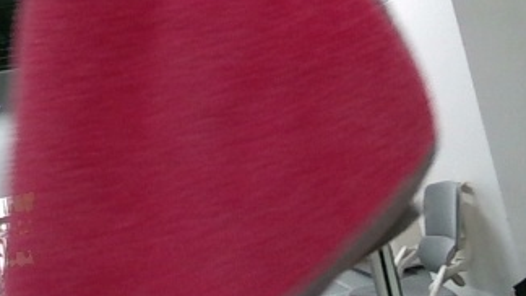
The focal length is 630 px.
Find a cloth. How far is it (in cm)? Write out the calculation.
Position in the image: (189, 111)
Edges: (17, 74), (427, 97)
Apparent span = sqrt((427 - 17)**2 + (97 - 74)**2) = 411 px
Physical span ~ 8.7 cm
Depth = focal length * physical span / apparent span = 630 * 8.7 / 411 = 13.3 cm
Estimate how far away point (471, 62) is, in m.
2.620
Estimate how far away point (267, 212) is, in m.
0.129
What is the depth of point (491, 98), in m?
2.599
